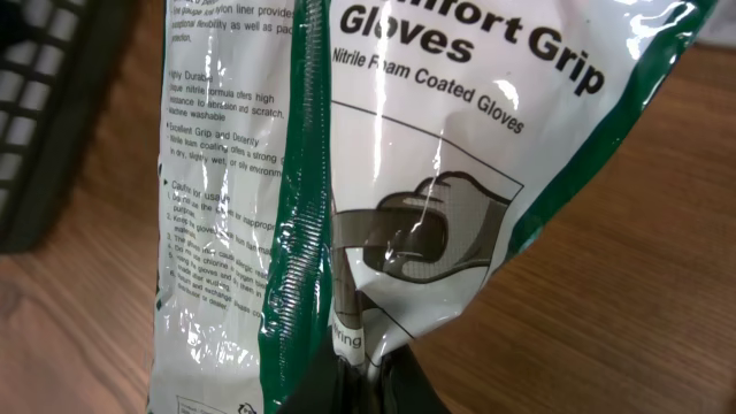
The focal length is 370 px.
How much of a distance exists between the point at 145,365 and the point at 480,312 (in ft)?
0.958

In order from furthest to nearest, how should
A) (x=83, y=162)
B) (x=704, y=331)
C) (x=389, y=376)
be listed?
(x=83, y=162) → (x=704, y=331) → (x=389, y=376)

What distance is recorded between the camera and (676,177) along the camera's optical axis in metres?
0.208

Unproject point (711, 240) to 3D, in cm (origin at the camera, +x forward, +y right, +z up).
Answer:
(19.9, 18.7, -1.9)

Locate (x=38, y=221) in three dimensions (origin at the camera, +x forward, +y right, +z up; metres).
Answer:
(0.394, -0.348, -0.017)

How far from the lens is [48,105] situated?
0.362 m

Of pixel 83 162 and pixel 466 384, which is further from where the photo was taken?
pixel 83 162

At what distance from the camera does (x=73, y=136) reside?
15.48 inches

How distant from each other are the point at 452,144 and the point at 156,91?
37.2cm

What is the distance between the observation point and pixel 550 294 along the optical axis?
0.731 ft

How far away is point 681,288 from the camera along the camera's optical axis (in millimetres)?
201

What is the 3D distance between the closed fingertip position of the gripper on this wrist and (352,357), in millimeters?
18

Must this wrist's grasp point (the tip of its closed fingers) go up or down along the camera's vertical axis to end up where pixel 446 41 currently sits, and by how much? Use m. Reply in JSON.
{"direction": "up", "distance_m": 0.072}

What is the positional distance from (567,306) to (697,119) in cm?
12.8

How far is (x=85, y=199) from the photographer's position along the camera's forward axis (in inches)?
15.03

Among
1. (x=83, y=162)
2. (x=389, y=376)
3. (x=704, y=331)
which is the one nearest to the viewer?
(x=389, y=376)

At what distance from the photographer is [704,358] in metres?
0.194

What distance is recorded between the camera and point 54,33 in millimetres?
345

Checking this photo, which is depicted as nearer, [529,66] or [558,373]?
[529,66]

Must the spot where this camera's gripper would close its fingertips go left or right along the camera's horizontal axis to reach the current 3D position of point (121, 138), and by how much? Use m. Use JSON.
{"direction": "left", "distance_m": 0.246}

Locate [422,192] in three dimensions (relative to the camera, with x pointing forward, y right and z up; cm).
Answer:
(8.5, 1.3, 0.3)

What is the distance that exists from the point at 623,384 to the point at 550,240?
86mm

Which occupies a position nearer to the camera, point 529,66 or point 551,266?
point 529,66

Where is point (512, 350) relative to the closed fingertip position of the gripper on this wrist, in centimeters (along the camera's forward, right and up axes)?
(13.1, 9.0, -5.3)

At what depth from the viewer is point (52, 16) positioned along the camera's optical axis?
13.34 inches

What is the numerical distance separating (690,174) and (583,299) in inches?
3.58

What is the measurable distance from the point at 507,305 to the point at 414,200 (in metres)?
0.176
